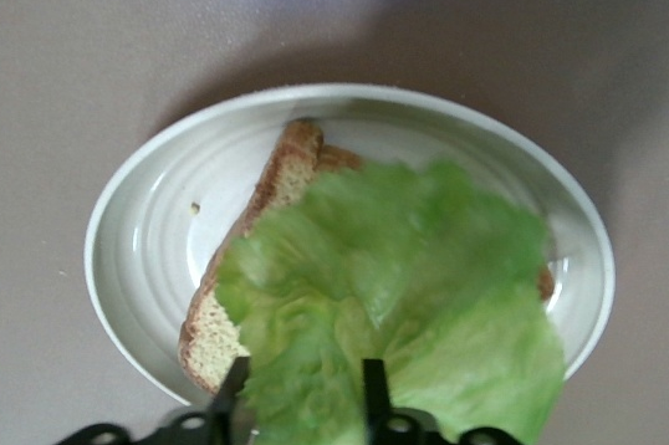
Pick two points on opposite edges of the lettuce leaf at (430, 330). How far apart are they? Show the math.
Real span ≈ 9.2 cm
Edges: (241, 341), (549, 324)
Span in the image = √((549 - 241)² + (341 - 324)²) = 308 px
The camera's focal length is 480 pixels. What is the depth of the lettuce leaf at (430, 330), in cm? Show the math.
Distance from the camera = focal length · real span / span in the image = 480 · 9.2 / 308 = 14.3 cm
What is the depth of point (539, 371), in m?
0.140
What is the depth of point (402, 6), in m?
0.142
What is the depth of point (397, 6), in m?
0.142
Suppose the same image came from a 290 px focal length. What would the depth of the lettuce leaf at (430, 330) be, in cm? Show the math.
Distance from the camera = focal length · real span / span in the image = 290 · 9.2 / 308 = 8.7 cm
